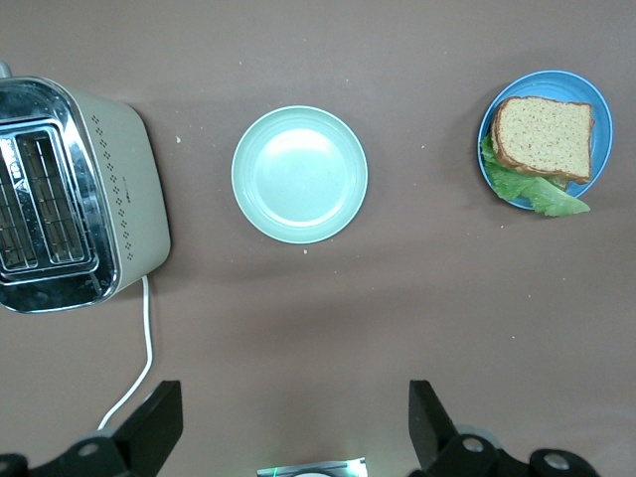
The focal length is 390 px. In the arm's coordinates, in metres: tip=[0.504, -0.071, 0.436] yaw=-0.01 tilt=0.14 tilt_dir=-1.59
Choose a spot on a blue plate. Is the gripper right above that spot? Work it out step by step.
Blue plate: pixel (299, 164)
Going straight down, the gripper lands at: (315, 218)
Error right in the picture ≈ -0.022 m
Error up in the picture ≈ 0.082 m
Picture right, in the arm's axes = (cos(yaw), sin(yaw)) = (cos(-0.01), sin(-0.01)) = (1.000, -0.010)
Picture up, in the arm's axes = (-sin(yaw), cos(yaw)) = (0.010, 1.000)
Move = error right × picture right + error up × picture up = -0.022 × (1.000, -0.010) + 0.082 × (0.010, 1.000) = (-0.021, 0.082) m
Target = tip + move = (0.504, -0.071) + (-0.021, 0.082) = (0.483, 0.011) m
Length of the move = √((-0.021)² + 0.082²) = 0.085 m
Lined up (within 0.02 m)? 0.085 ≥ 0.02, so no
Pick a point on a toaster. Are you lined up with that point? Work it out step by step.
Toaster: pixel (84, 223)
Going straight down, the gripper lands at: (315, 218)
Error right in the picture ≈ -0.244 m
Error up in the picture ≈ 0.030 m
Picture right, in the arm's axes = (cos(yaw), sin(yaw)) = (cos(-0.01), sin(-0.01)) = (1.000, -0.010)
Picture up, in the arm's axes = (-sin(yaw), cos(yaw)) = (0.010, 1.000)
Move = error right × picture right + error up × picture up = -0.244 × (1.000, -0.010) + 0.030 × (0.010, 1.000) = (-0.244, 0.032) m
Target = tip + move = (0.504, -0.071) + (-0.244, 0.032) = (0.260, -0.039) m
Length of the move = √((-0.244)² + 0.032²) = 0.246 m
Lined up (within 0.02 m)? 0.246 ≥ 0.02, so no
